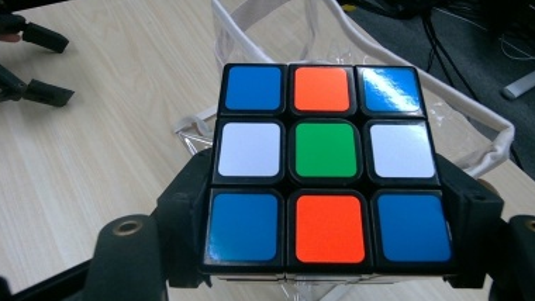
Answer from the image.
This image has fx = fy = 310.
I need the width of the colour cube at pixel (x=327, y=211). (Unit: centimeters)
About 5.7 cm across.
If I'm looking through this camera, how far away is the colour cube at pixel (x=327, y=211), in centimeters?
The colour cube at pixel (x=327, y=211) sits about 7.2 cm away.
